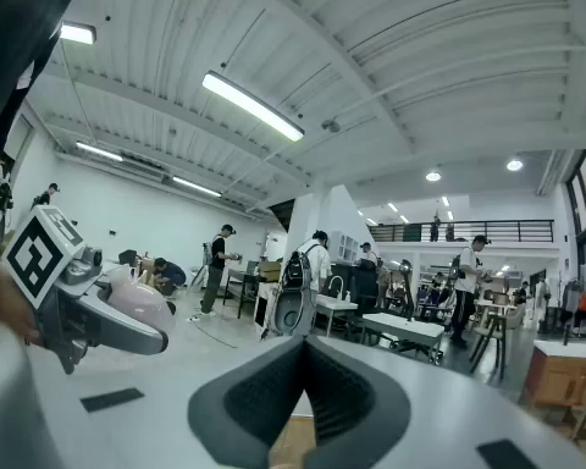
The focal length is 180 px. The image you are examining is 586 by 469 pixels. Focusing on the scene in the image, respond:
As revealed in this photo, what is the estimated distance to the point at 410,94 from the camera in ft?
4.428

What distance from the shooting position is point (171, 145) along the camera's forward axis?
3157 mm

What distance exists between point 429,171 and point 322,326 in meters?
6.086

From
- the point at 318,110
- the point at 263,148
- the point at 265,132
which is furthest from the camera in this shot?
the point at 263,148

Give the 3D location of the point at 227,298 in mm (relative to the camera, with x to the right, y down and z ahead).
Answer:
(-1713, 1637, 4524)

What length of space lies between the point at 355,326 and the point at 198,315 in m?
2.559

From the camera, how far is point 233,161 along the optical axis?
3.491 metres

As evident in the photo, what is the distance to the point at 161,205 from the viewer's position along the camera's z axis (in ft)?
15.192

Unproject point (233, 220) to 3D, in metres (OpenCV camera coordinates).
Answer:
(-1.847, -0.447, 5.687)

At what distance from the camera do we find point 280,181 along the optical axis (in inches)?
155.36

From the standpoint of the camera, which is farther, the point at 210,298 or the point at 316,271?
the point at 210,298

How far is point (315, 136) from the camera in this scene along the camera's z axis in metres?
2.351

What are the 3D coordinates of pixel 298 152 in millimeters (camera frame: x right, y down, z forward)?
(72, -1293, 2786)

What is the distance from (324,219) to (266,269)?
5.432 ft

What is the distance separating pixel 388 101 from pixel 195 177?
4583 millimetres

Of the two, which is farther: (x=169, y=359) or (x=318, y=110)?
(x=318, y=110)

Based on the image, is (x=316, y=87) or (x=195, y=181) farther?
(x=195, y=181)

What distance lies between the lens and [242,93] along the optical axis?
4.967 feet

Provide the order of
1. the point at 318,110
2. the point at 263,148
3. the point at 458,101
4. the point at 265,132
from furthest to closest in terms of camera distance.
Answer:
the point at 263,148, the point at 265,132, the point at 318,110, the point at 458,101

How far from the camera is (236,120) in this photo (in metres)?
2.339

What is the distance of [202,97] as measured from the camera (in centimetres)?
195.6

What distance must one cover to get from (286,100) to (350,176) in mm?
1416

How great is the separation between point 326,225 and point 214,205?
3.694m
